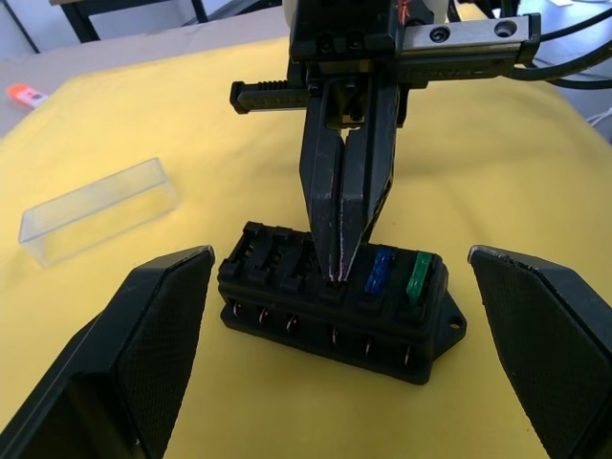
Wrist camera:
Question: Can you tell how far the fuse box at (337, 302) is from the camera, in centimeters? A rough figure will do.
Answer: 14 centimeters

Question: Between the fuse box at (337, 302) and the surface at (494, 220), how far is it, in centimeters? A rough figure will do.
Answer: 10 centimeters

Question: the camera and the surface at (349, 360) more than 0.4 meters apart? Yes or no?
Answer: No

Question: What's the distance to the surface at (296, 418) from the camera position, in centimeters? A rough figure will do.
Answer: 13 centimeters

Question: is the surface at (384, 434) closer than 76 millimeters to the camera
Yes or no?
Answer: No

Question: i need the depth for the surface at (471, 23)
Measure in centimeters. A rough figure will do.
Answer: 13 centimeters

